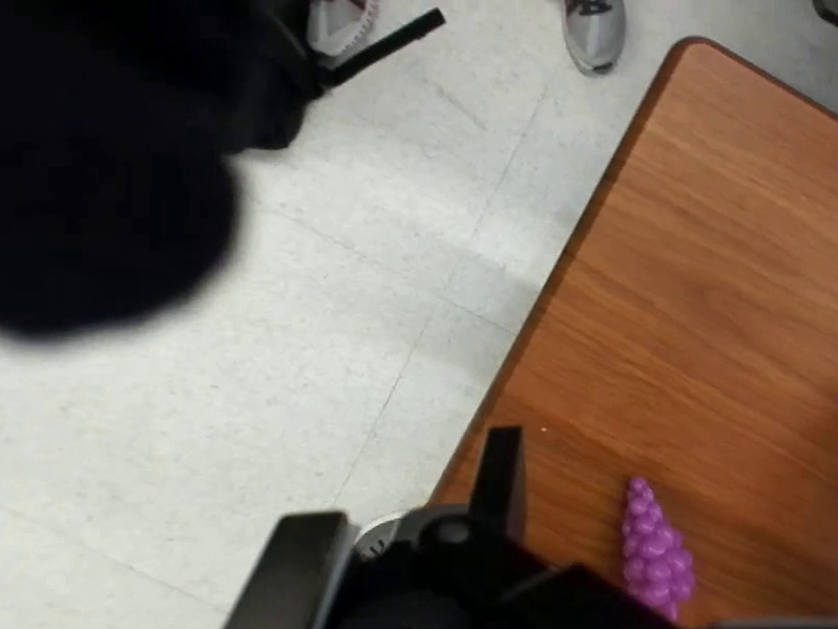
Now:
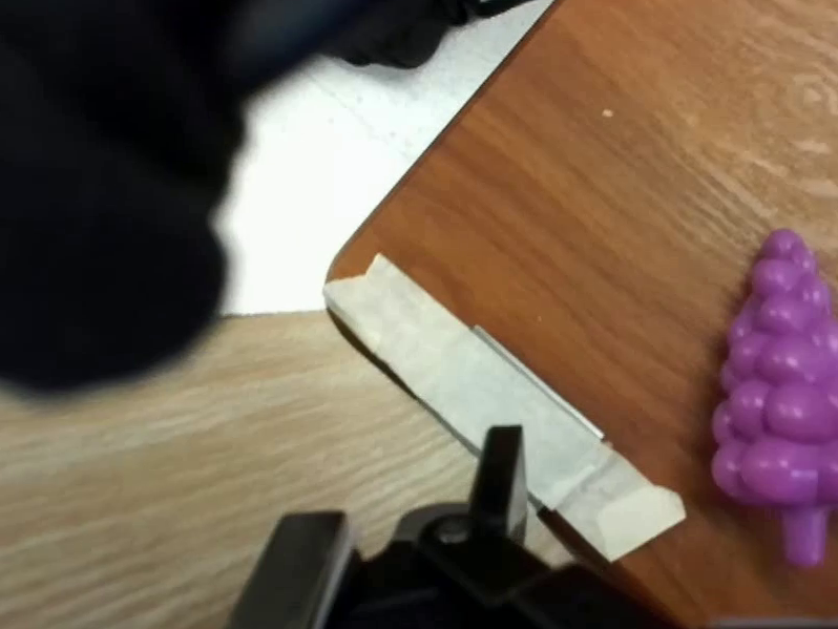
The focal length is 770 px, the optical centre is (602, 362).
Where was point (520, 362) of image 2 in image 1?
hidden
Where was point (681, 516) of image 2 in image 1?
hidden
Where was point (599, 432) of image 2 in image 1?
hidden
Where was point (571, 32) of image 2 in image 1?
[511, 399]
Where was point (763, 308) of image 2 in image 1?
[636, 530]
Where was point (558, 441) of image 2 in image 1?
hidden
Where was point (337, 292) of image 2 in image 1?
hidden
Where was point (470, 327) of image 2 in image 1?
hidden
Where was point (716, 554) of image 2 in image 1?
hidden
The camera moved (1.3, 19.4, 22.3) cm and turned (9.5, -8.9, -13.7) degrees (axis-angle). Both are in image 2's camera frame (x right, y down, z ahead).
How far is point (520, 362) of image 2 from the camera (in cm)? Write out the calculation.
Same point in image 1: hidden, so can't triangulate
Estimated depth ≈ 22.8 cm
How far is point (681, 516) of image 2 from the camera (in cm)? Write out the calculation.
Same point in image 1: hidden, so can't triangulate
Estimated depth ≈ 22.3 cm
